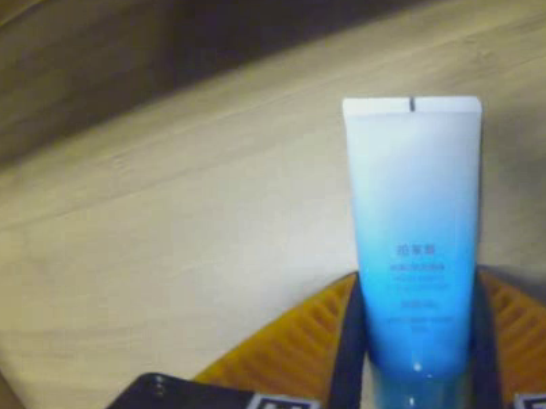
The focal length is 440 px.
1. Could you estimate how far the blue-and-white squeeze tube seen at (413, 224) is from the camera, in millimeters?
120
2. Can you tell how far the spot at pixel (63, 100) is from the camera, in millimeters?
214
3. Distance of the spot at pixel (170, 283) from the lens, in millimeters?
195
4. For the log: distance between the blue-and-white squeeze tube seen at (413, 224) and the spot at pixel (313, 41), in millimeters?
101
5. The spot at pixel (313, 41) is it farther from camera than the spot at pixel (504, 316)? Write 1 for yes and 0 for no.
1
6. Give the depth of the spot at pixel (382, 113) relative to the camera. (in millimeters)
110
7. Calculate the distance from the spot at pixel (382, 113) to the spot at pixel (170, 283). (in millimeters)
133
